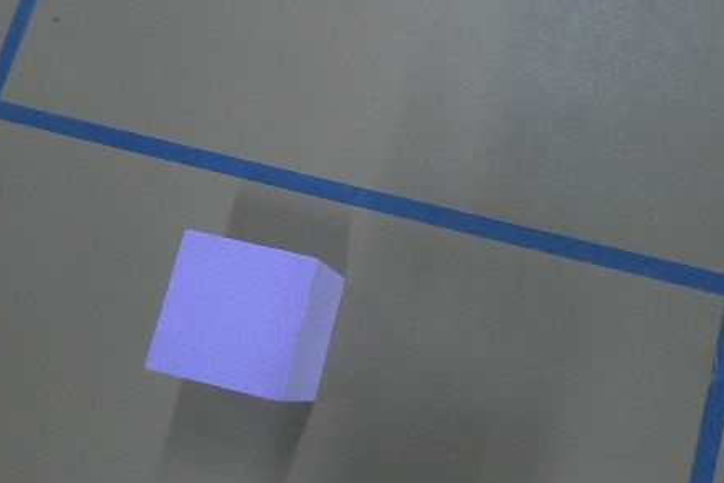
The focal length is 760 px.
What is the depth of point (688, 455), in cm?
34.5
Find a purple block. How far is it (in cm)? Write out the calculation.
Pixel: (245, 315)
Endpoints: (165, 297), (329, 338)
Apparent size = √((329 − 165)² + (338 − 297)²) = 169 px
Actual size ≈ 7.7 cm
Depth = focal length × actual size ÷ apparent size = 760 × 7.7 ÷ 169 = 34.6 cm
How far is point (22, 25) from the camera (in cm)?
42.8
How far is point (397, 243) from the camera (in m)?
0.379
